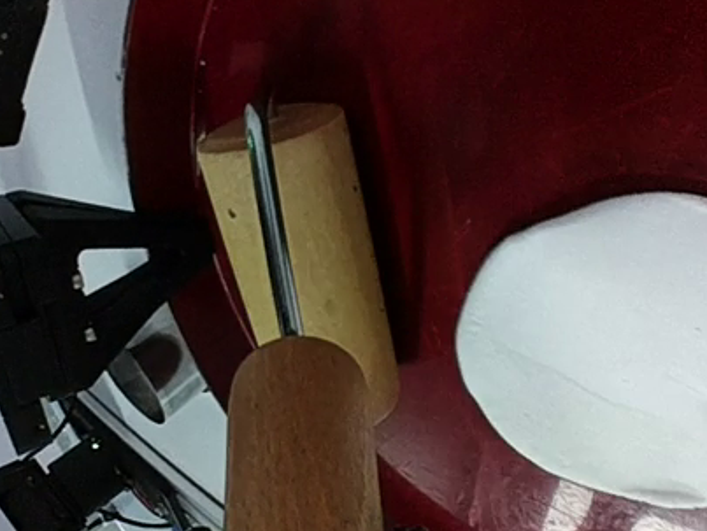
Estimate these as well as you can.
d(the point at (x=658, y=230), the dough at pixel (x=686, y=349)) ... 2.8 cm
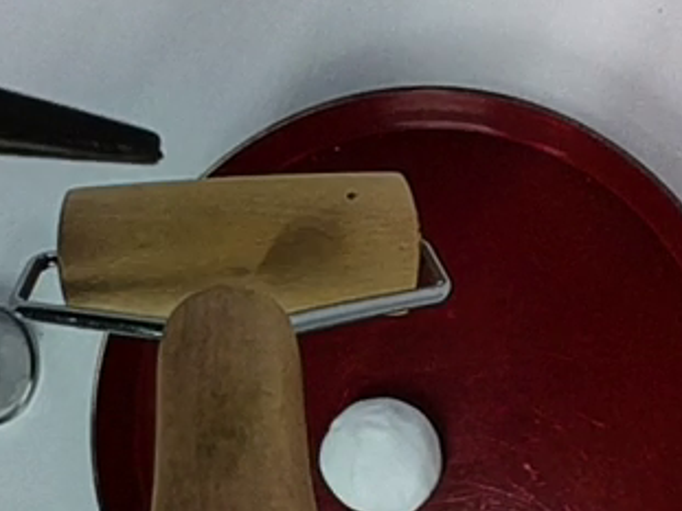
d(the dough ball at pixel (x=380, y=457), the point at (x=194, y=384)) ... 18.7 cm
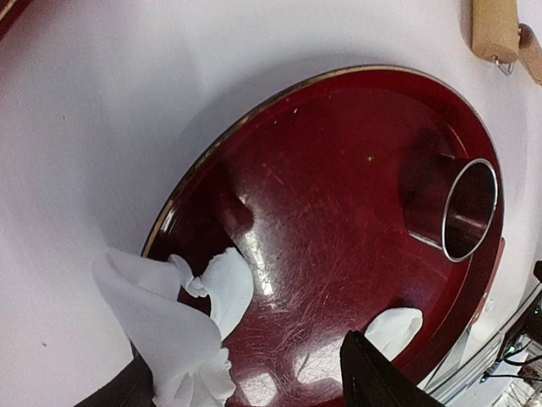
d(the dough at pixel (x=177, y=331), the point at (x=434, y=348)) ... 28.7 cm
